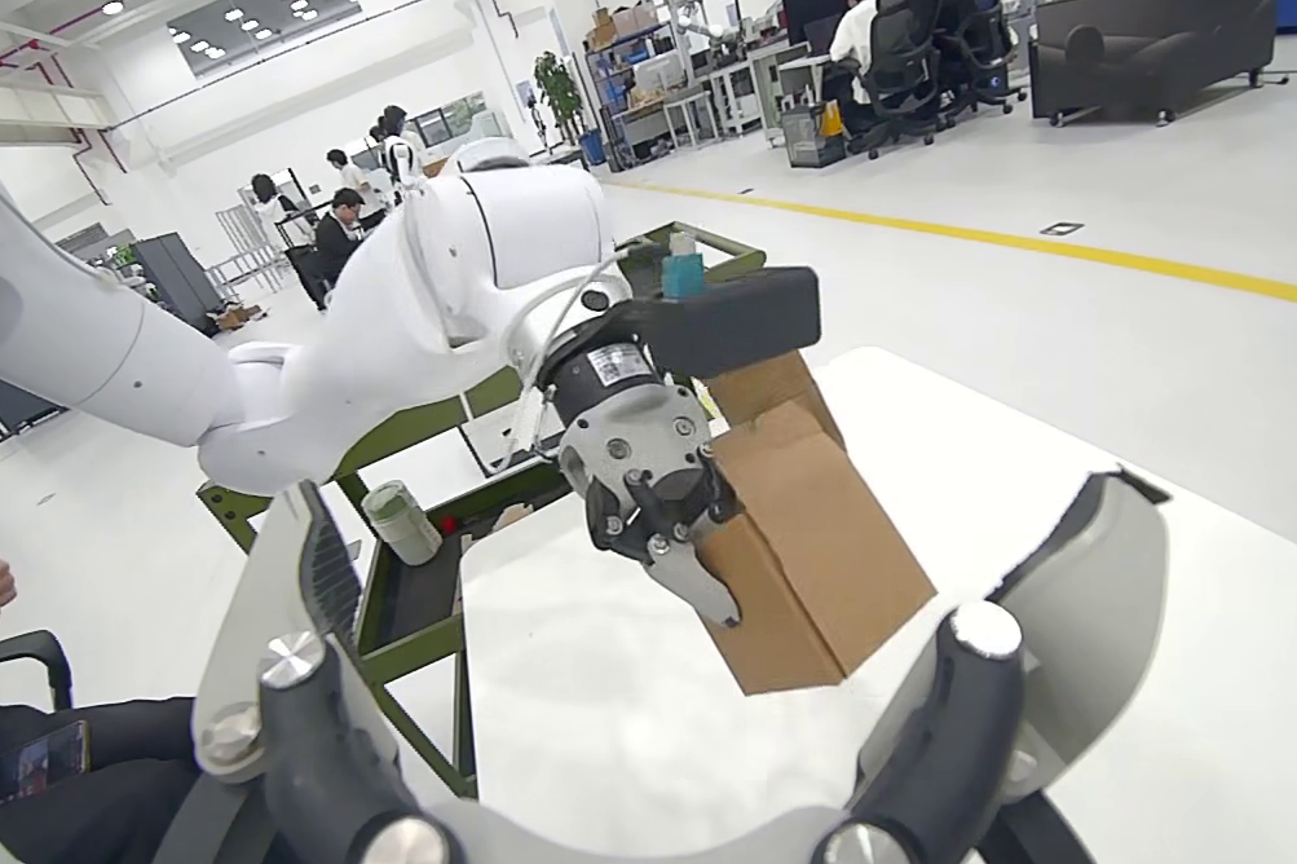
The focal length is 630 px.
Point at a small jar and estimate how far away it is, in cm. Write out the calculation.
Pixel: (401, 518)
Edge pixels: (375, 488), (428, 560)
Size in the image = sqrt((428 - 375)^2 + (560 - 488)^2) = 89 px
Physical size ≈ 14.6 cm
Depth = focal length * physical size / size in the image = 630 * 14.6 / 89 = 103.3 cm
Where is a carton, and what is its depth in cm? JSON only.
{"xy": [823, 550], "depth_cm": 28.1}
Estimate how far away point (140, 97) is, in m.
5.58
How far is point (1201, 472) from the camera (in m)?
1.28
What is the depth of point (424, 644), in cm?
83.8
